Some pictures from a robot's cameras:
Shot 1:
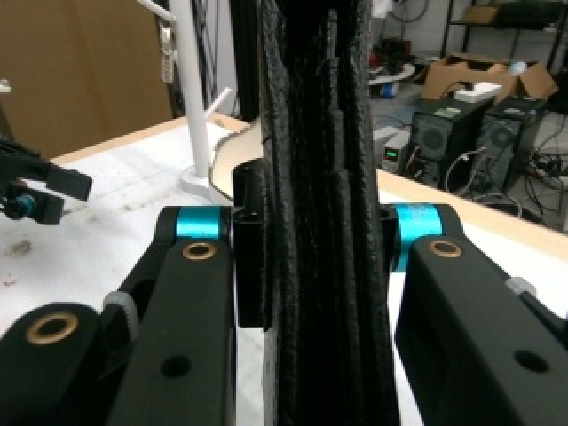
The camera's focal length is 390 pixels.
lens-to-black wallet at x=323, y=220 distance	7.2 cm
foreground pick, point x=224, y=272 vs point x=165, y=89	Point x=224, y=272
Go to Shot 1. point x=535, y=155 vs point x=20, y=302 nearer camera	Point x=20, y=302
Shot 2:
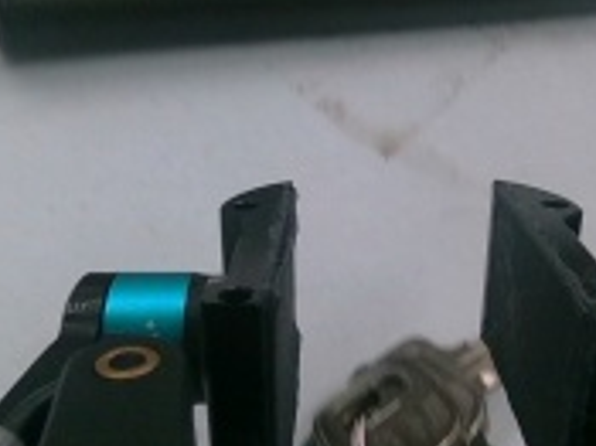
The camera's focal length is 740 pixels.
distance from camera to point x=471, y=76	20.8 cm
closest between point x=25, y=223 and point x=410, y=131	Point x=25, y=223
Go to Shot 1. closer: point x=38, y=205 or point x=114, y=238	Point x=38, y=205
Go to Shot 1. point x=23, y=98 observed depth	163.2 cm
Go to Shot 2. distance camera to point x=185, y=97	18.1 cm
